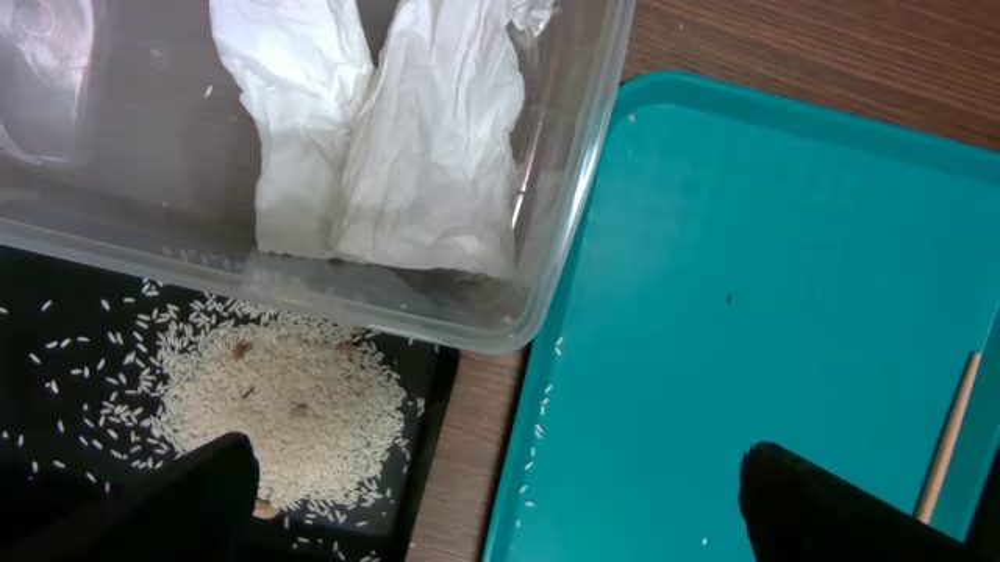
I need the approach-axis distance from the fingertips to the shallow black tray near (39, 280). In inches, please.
about 7.0 in
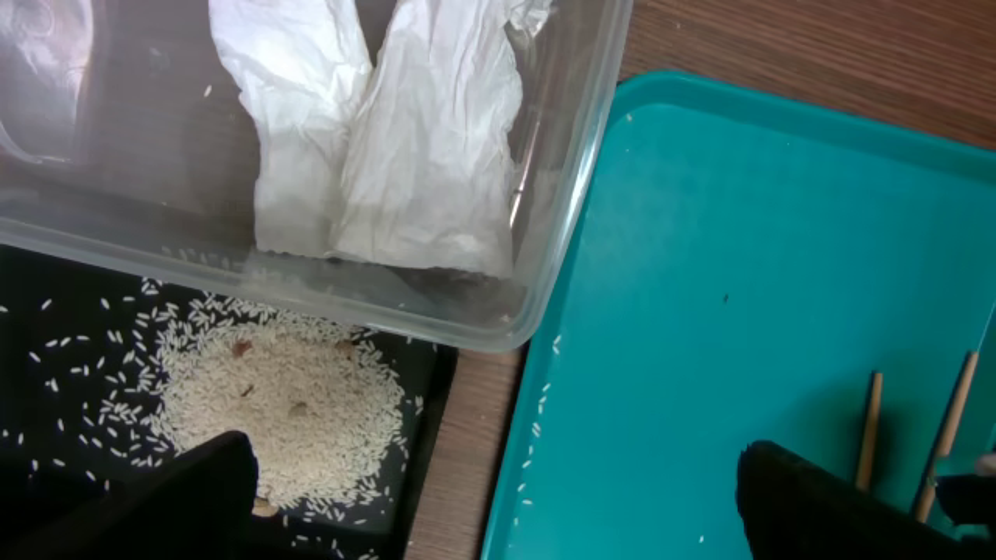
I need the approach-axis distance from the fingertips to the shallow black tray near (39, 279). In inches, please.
about 7.0 in
